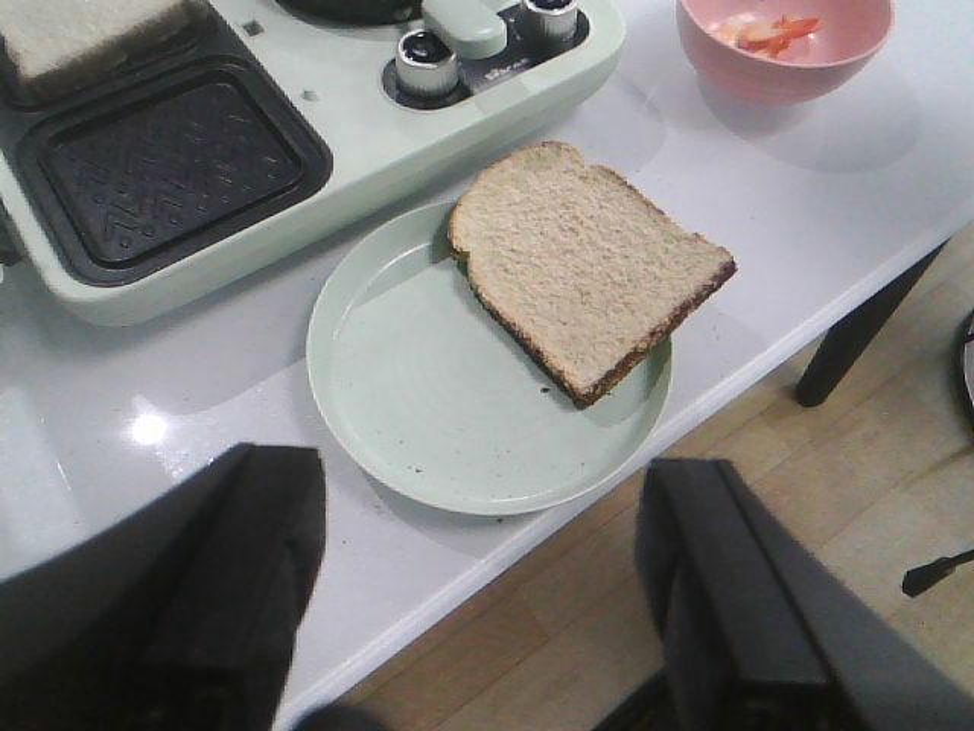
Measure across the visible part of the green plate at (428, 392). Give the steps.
Physical size: about 17.6 cm
Edges: (325, 286), (619, 471)
Apparent size = sqrt((619 - 325)^2 + (471 - 286)^2) = 347 px
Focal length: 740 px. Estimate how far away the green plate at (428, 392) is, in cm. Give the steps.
Distance = focal length * physical size / apparent size = 740 * 17.6 / 347 = 37.5 cm
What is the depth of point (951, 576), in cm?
111.2
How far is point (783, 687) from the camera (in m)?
0.071
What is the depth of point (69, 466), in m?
0.361
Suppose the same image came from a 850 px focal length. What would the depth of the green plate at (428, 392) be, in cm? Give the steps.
Distance = focal length * physical size / apparent size = 850 * 17.6 / 347 = 43.1 cm
